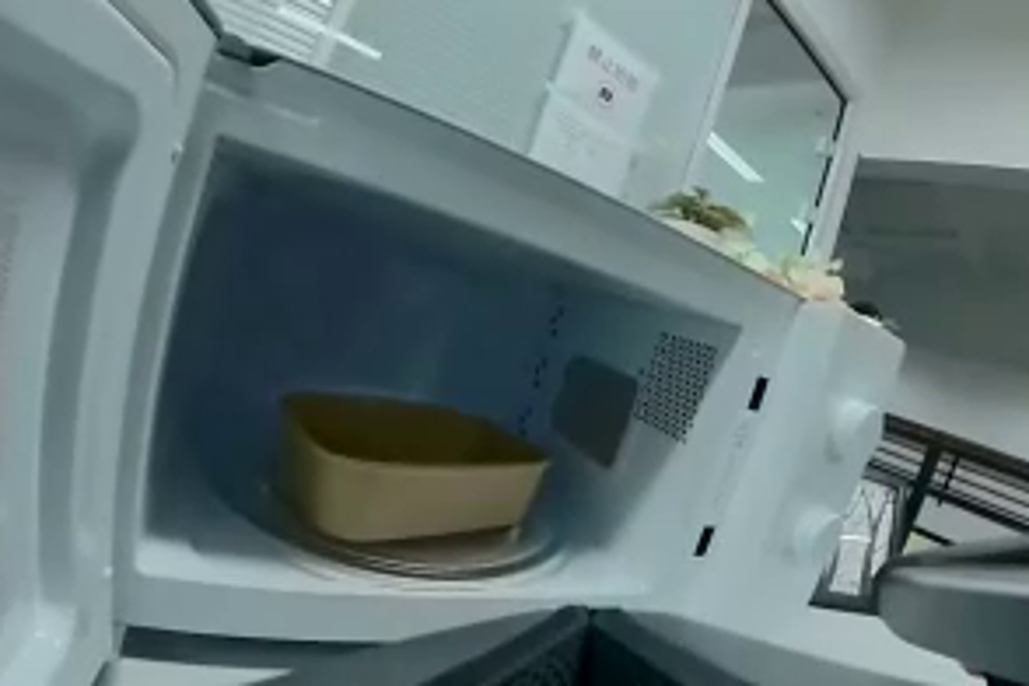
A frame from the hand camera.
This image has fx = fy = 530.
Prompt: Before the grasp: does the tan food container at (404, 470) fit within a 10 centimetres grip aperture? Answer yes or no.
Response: no

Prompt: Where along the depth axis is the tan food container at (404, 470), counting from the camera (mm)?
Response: ~258 millimetres

